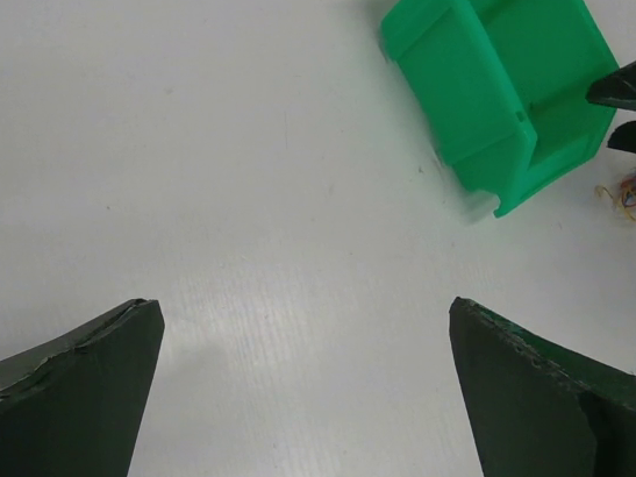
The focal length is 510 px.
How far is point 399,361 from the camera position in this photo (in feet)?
1.107

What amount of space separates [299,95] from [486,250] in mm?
183

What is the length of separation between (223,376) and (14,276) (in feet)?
0.410

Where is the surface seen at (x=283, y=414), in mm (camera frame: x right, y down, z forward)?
(-22, 106, 298)

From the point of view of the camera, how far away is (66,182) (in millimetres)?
278

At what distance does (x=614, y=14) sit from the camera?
0.528 meters

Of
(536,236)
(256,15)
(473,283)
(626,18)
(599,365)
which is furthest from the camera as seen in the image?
(626,18)

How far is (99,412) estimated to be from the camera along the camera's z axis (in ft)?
0.343

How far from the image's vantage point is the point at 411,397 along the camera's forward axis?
335 millimetres

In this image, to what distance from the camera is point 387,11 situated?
1.309 ft

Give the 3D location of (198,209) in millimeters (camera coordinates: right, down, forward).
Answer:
(-74, -17, 305)

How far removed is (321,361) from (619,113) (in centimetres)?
39.2

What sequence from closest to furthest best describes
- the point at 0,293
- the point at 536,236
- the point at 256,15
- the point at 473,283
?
the point at 0,293 < the point at 256,15 < the point at 473,283 < the point at 536,236

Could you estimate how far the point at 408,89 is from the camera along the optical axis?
15.39 inches

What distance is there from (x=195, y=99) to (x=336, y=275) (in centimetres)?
14.5

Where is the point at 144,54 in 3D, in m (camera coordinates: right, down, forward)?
(-0.110, -0.115, 0.313)

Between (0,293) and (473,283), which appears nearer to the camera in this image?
(0,293)

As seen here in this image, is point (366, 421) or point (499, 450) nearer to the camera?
point (499, 450)

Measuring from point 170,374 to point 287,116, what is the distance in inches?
7.20

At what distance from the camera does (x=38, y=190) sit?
0.890 ft

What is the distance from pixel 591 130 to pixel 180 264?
0.320 meters

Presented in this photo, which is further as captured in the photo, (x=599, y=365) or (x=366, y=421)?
(x=366, y=421)

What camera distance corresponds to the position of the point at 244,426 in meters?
0.288
